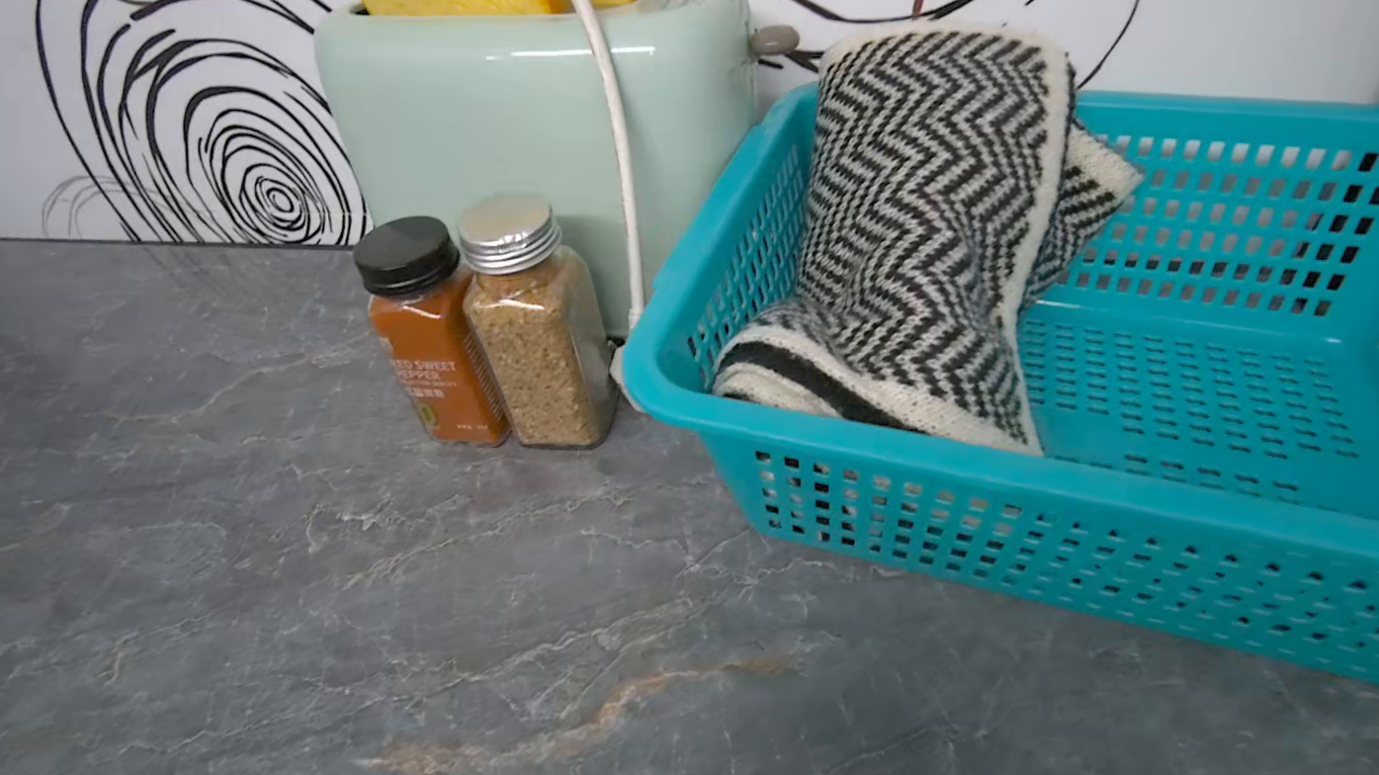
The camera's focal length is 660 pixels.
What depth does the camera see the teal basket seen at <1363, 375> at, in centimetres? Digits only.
34
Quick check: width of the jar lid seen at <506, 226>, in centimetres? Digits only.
4
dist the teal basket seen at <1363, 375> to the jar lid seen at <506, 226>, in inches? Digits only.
17
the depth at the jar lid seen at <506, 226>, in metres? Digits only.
0.28
